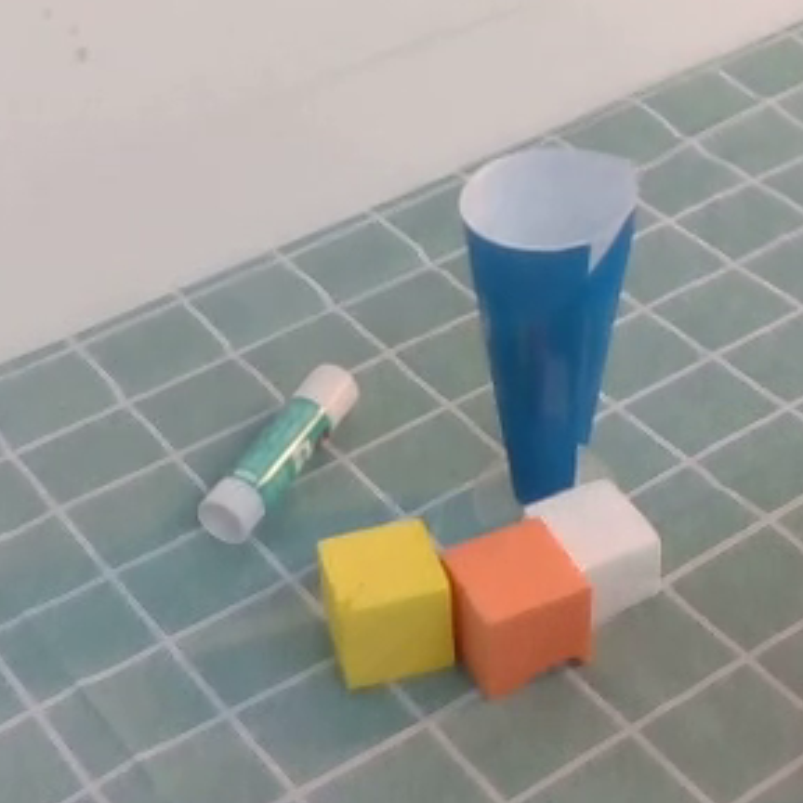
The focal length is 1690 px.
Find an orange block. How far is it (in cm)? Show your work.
Pixel: (522, 592)
Endpoints: (490, 532), (544, 670)
Span in the image = sqrt((544 - 490)^2 + (670 - 532)^2) = 148 px
Actual span ≈ 4.6 cm
Distance = focal length * actual span / span in the image = 1690 * 4.6 / 148 = 52.5 cm
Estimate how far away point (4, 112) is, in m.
0.61
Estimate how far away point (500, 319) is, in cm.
53.1
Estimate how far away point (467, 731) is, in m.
0.51
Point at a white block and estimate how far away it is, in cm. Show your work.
Pixel: (609, 536)
Endpoints: (571, 492), (639, 601)
Span in the image = sqrt((639 - 571)^2 + (601 - 492)^2) = 128 px
Actual span ≈ 4.1 cm
Distance = focal length * actual span / span in the image = 1690 * 4.1 / 128 = 54.1 cm
